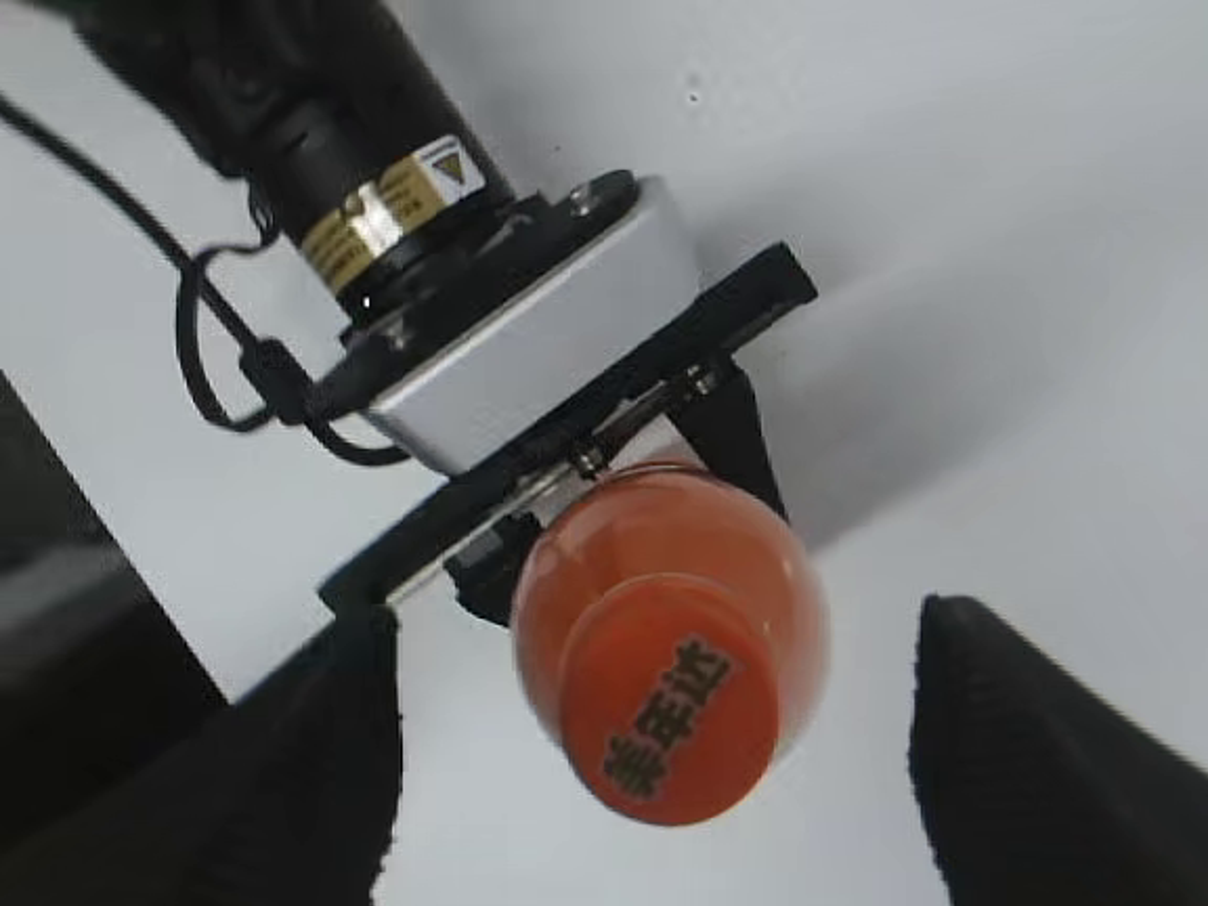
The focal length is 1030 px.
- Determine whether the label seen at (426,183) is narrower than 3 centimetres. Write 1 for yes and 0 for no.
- 1
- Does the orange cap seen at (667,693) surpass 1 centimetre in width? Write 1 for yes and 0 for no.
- 1
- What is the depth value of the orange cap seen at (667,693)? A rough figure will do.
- 14 centimetres.
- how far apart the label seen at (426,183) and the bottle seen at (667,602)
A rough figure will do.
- 16 centimetres.
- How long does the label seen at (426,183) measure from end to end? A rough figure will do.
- 5 centimetres.
